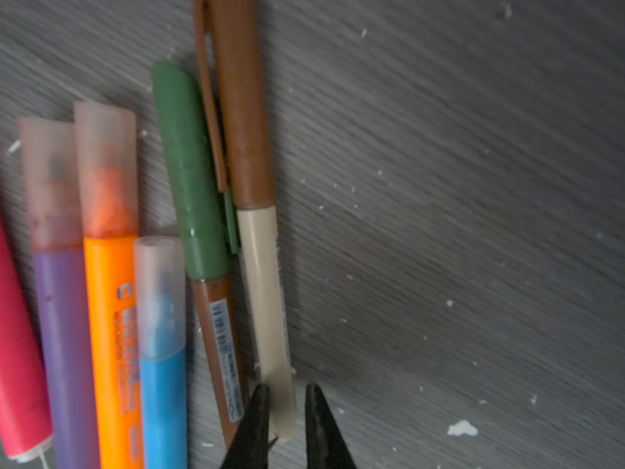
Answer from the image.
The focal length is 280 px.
Which way and how far, horizontally and vertically, to line the fingers up with the green cap @ (205, 213) in mm? Answer in a sentence.
=> I'd say 24 millimeters to the left and 56 millimeters up.
Which way and how far, horizontally and vertically, to line the fingers up with the brown pen @ (225, 19) in mm? Answer in a sentence.
=> I'd say 15 millimeters to the left and 102 millimeters up.
Which way and how far, horizontally and vertically, to line the fingers up with the blue marker @ (158, 251) in mm? Answer in a sentence.
=> I'd say 39 millimeters to the left and 45 millimeters up.
Ignoring left-right and up-down, how far ahead of the fingers along the tool axis is the blue marker @ (158, 251) in mm? Tell me briefly.
=> 14 millimeters ahead.
The brown pen @ (225, 19): still ahead of the fingertips after they advance 40 millimeters in the direction they face? Answer yes or no.
=> no
Please tell me the depth of the green cap @ (205, 213) as seen from the camera. Give it in mm. Tell me briefly.
=> 83 millimeters.
